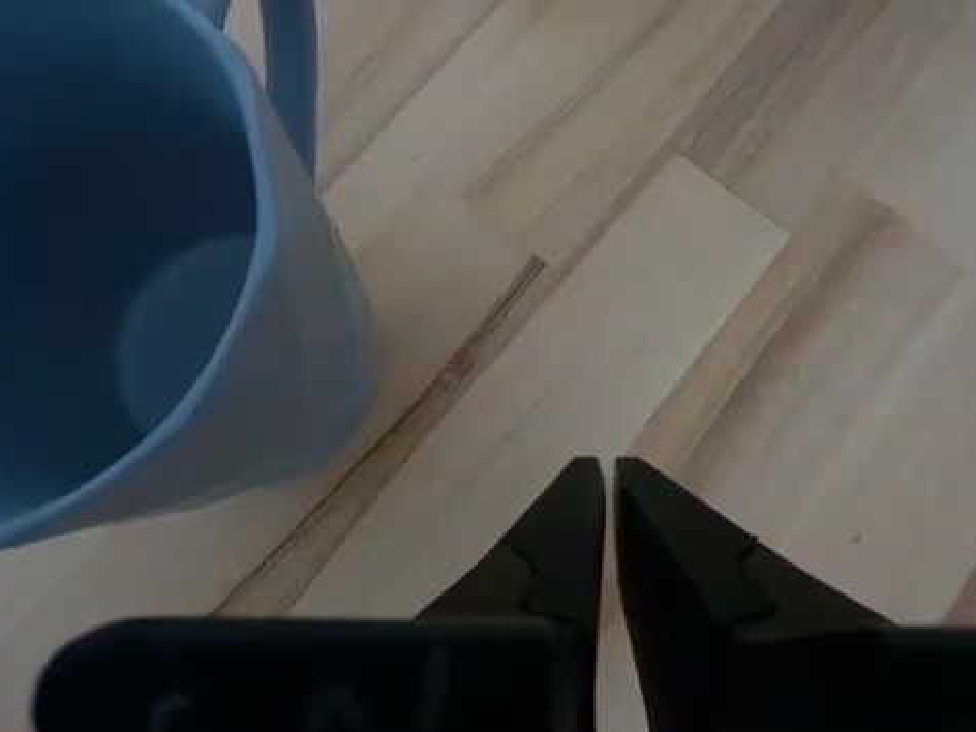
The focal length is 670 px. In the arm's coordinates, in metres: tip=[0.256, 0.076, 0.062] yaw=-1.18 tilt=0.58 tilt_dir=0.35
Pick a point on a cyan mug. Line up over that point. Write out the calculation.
Cyan mug: pixel (127, 373)
Where the gripper would land: (580, 513)
Gap right in the image ≈ -0.120 m
Gap up in the image ≈ 0.035 m
Image right, in the arm's axes = (cos(yaw), sin(yaw)) = (cos(-1.18), sin(-1.18)) = (0.381, -0.925)
Image up, in the arm's axes = (-sin(yaw), cos(yaw)) = (0.925, 0.381)
Move = gap right · image right + gap up · image up = -0.120 · (0.381, -0.925) + 0.035 · (0.925, 0.381) = (-0.013, 0.124) m
Goal = tip + move = (0.256, 0.076) + (-0.013, 0.124) = (0.243, 0.200) m
Distance to move = √((-0.013)² + 0.124²) = 0.125 m
Lined up to begin with (within 0.02 m)? 0.125 ≥ 0.02, so no
